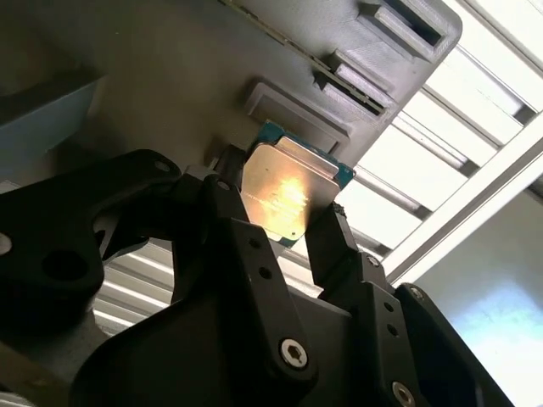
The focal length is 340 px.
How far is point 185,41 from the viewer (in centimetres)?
16.3

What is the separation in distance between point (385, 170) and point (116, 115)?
0.527 ft

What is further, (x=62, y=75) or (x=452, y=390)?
(x=62, y=75)

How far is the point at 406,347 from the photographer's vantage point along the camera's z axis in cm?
8.0

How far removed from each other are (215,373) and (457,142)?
0.197 meters

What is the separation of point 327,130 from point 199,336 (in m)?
0.137

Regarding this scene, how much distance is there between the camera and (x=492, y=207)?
0.223 m

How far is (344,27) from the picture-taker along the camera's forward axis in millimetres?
160

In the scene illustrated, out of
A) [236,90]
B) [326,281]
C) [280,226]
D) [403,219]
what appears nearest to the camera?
[326,281]

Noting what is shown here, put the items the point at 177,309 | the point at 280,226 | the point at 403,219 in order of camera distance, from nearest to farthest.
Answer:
the point at 177,309, the point at 280,226, the point at 403,219

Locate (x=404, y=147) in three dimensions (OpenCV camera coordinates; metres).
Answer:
(0.080, -0.033, 0.202)

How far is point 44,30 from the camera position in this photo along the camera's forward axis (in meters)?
0.160

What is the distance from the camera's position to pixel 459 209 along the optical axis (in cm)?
22.6

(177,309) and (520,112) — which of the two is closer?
(177,309)

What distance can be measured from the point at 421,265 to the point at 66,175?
9.45 inches

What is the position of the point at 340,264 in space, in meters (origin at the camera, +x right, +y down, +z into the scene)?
(0.026, 0.023, 0.127)

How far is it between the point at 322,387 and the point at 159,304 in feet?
0.780

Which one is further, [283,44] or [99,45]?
[99,45]

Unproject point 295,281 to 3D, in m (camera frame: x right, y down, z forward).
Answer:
(0.019, 0.061, 0.262)

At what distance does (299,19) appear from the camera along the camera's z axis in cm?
15.8

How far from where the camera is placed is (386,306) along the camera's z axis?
9.3cm

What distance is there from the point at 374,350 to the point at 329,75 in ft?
0.376

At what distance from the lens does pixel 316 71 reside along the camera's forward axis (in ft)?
0.559
